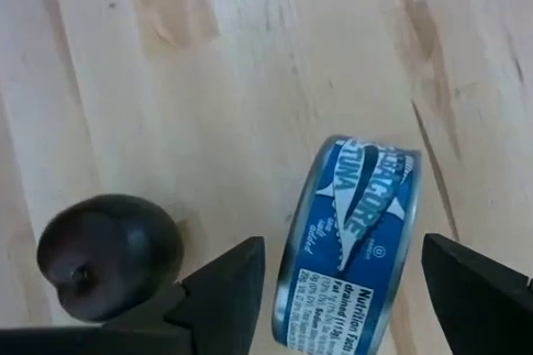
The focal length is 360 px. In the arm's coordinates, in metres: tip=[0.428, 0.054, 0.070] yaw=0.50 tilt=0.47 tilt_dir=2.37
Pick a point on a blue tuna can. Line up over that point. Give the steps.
Blue tuna can: at (350, 254)
Spot straight below the gripper: (352, 254)
Offset right in the picture ≈ 0.000 m
Offset up in the picture ≈ 0.001 m
Picture right, in the arm's axes = (cos(yaw), sin(yaw)) = (cos(0.50), sin(0.50)) = (0.878, 0.479)
Picture up, in the arm's axes = (-sin(yaw), cos(yaw)) = (-0.479, 0.878)
Move = offset right × picture right + offset up × picture up = 0.000 × (0.878, 0.479) + 0.001 × (-0.479, 0.878) = (0.000, 0.001) m
Goal = tip + move = (0.428, 0.054) + (0.000, 0.001) = (0.428, 0.055) m
Distance to move = √(0.000² + 0.001²) = 0.001 m
Lined up to begin with (within 0.02 m)? 0.001 < 0.02, so yes
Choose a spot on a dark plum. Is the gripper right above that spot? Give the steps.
Dark plum: at (109, 254)
Spot straight below the gripper: (352, 254)
Offset right in the picture ≈ -0.101 m
Offset up in the picture ≈ -0.003 m
Picture right, in the arm's axes = (cos(yaw), sin(yaw)) = (cos(0.50), sin(0.50)) = (0.878, 0.479)
Picture up, in the arm's axes = (-sin(yaw), cos(yaw)) = (-0.479, 0.878)
Move = offset right × picture right + offset up × picture up = -0.101 × (0.878, 0.479) + (-0.003) × (-0.479, 0.878) = (-0.087, -0.051) m
Goal = tip + move = (0.428, 0.054) + (-0.087, -0.051) = (0.341, 0.003) m
Distance to move = √((-0.087)² + (-0.051)²) = 0.101 m
Lined up (within 0.02 m)? 0.101 ≥ 0.02, so no
